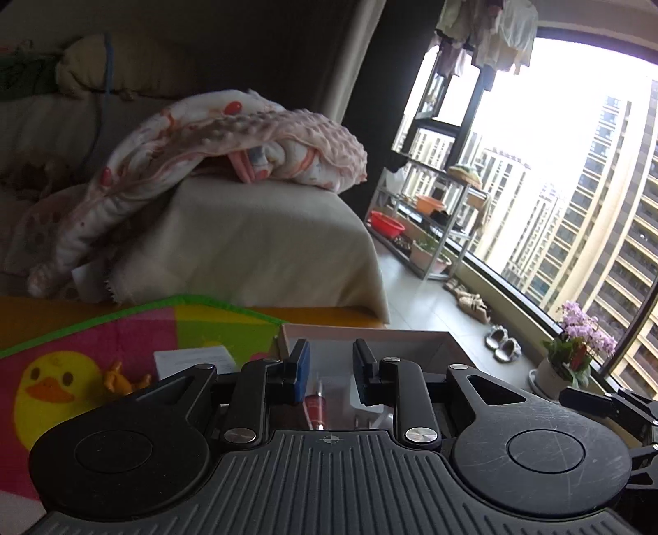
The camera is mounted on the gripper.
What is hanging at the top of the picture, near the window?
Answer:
clothes
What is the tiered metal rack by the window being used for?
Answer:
holding pots and plants
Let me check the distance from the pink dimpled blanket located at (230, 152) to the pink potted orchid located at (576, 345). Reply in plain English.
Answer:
distance from the pink dimpled blanket located at (230, 152) to the pink potted orchid located at (576, 345) is roughly 1.71 m
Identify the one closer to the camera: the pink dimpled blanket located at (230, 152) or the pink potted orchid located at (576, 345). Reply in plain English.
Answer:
Checking the pink dimpled blanket located at (230, 152) against the pink potted orchid located at (576, 345), the one with less depth is the pink dimpled blanket.
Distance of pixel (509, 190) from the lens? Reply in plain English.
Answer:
Pixel (509, 190) is at a depth of 2.05 m.
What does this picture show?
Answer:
A black robot gripper faces an open box beside a bed with crumpled bedding and a colourful mat, with a bright balcony overlooking tall buildings.
